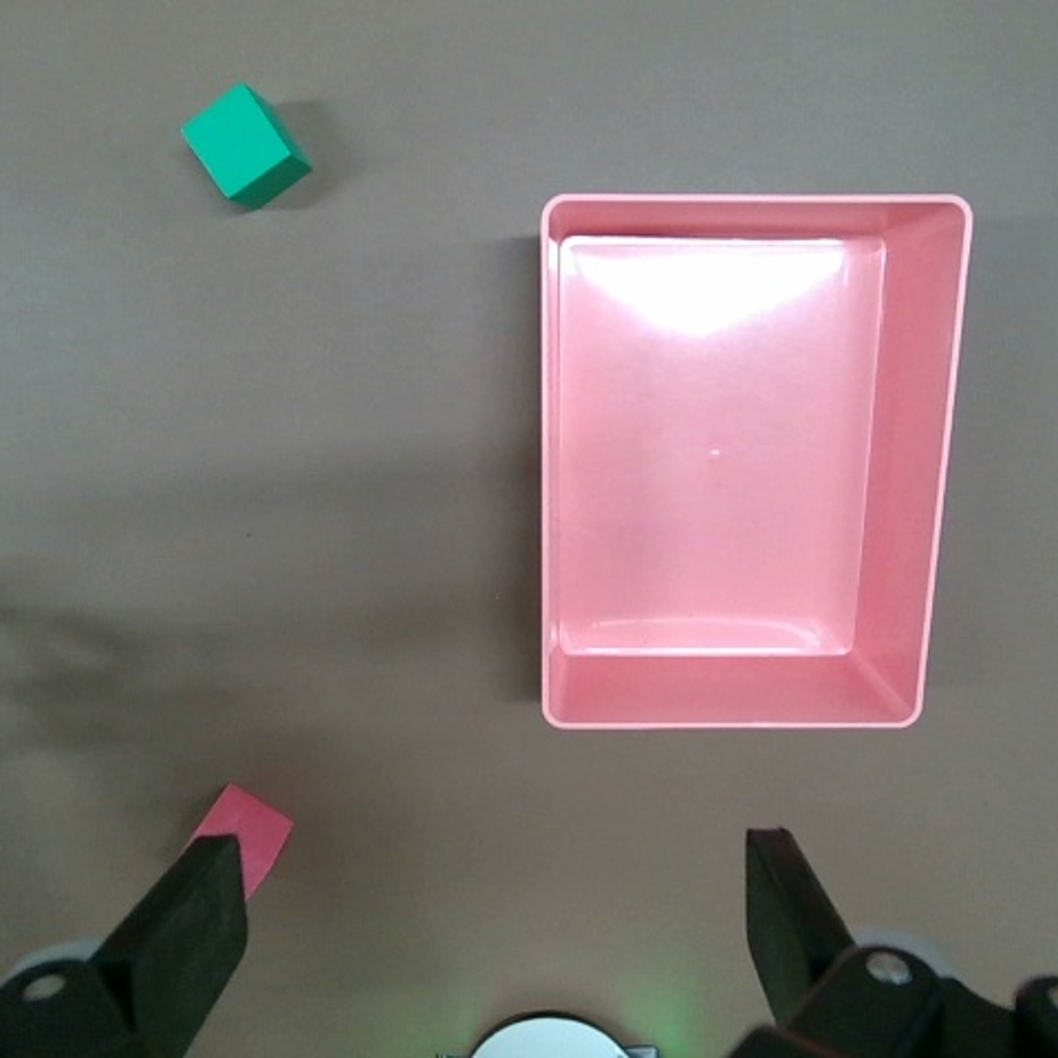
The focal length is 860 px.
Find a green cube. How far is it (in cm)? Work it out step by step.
Position in the image: (241, 137)
Endpoints: (210, 173), (280, 123)
Size in the image = √((280 − 210)² + (173 − 123)²) = 86 px
True size ≈ 5.2 cm
Distance from the camera = focal length × true size / size in the image = 860 × 5.2 / 86 = 52.0 cm
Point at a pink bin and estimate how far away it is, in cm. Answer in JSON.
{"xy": [750, 353], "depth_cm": 58.6}
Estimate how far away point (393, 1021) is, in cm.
72.1
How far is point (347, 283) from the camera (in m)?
0.577
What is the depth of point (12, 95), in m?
0.550
